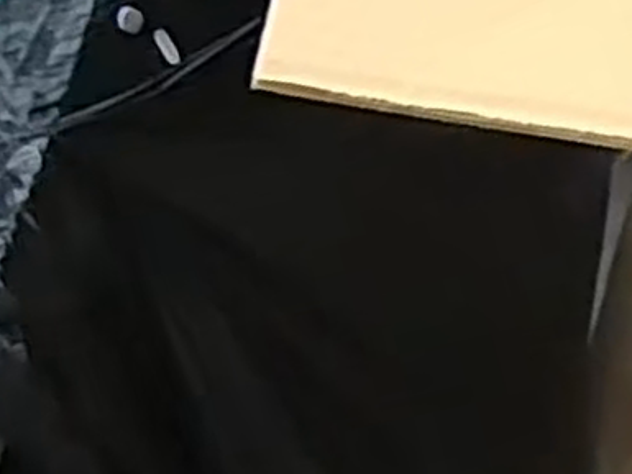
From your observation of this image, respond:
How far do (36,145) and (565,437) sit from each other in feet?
1.424

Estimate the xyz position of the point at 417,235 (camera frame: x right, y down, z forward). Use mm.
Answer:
(57, -1, 660)

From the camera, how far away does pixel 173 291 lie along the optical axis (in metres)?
0.516

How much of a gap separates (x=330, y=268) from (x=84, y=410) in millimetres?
189

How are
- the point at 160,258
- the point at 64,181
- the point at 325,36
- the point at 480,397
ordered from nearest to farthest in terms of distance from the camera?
1. the point at 325,36
2. the point at 64,181
3. the point at 160,258
4. the point at 480,397

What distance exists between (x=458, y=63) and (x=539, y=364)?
0.474 m

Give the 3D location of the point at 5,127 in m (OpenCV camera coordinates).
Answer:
(-0.118, -0.042, 0.455)

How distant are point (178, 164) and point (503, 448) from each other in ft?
0.969

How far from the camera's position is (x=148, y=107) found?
0.507 meters

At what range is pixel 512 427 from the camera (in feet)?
2.353

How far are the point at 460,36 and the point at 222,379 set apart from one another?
272mm

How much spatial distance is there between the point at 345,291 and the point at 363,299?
1.6 centimetres

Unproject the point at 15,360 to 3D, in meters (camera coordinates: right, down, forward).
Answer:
(-0.099, 0.040, 0.406)

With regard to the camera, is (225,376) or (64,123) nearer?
(64,123)

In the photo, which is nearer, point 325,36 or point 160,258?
point 325,36

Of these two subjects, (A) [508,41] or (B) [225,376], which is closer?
(A) [508,41]

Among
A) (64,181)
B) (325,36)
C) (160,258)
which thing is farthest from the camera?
(160,258)

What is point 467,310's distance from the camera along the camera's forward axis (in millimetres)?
689

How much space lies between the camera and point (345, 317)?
61.4cm

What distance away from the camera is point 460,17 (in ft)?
1.030

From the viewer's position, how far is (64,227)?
44.7 cm

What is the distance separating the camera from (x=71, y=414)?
437 millimetres

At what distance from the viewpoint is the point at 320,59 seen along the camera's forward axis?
28.9 centimetres
